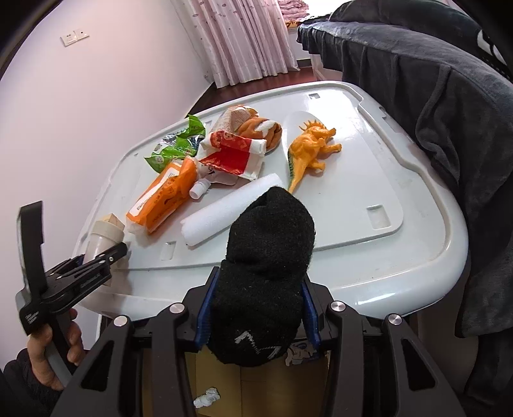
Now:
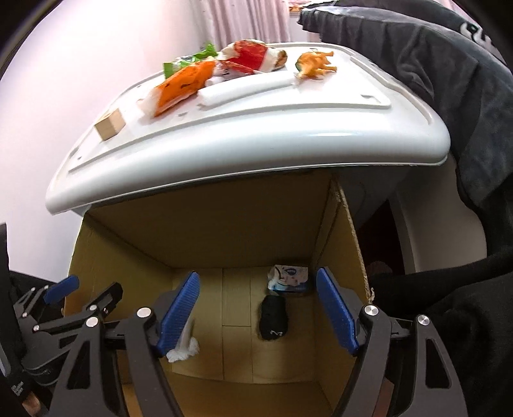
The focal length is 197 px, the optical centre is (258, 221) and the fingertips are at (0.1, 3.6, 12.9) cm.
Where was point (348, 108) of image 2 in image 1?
[346, 247]
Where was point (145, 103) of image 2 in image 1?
[134, 226]
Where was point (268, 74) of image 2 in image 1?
[253, 184]
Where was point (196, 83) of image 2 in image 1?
[180, 194]
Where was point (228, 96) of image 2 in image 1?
[208, 232]
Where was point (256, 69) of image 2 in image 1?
[242, 170]
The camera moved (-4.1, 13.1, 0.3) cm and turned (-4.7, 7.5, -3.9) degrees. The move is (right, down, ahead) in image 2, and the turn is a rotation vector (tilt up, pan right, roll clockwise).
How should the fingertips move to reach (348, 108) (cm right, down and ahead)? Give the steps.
In image 1: (346, 247)
Lens distortion: too large to triangulate
Depth ≈ 16.5 cm
Right of the camera ≈ 9.3 cm
Down from the camera ≈ -11.9 cm
From the fingertips = (right, down, depth) − fingertips = (9.3, -11.9, 16.5) − (0.1, 3.6, 12.9) = (9.2, -15.5, 3.6) cm
Would closing now pinch that exact spot? no
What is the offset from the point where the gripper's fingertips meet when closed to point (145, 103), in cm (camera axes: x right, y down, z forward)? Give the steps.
In image 1: (134, 226)
Lens distortion: too large to triangulate
Depth ≈ 18.5 cm
Right of the camera ≈ -14.3 cm
Down from the camera ≈ -15.0 cm
From the fingertips = (right, down, depth) − fingertips = (-14.3, -15.0, 18.5) − (0.1, 3.6, 12.9) = (-14.4, -18.6, 5.6) cm
Would closing now pinch that exact spot? no
